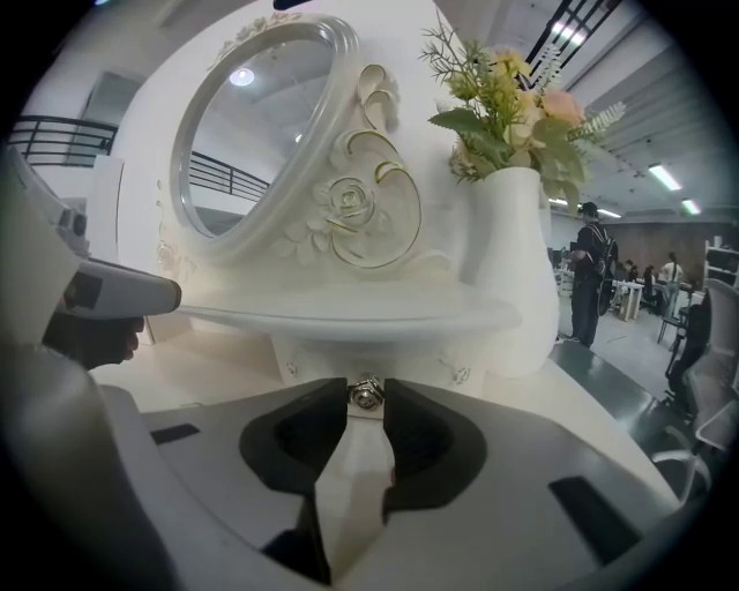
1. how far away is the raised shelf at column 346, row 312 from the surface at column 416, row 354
About 5.2 cm.
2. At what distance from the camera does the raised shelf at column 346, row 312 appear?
About 10.1 cm.
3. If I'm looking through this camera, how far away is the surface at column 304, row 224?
About 21.5 cm.
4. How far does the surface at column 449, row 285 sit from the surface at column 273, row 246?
About 24.5 cm.
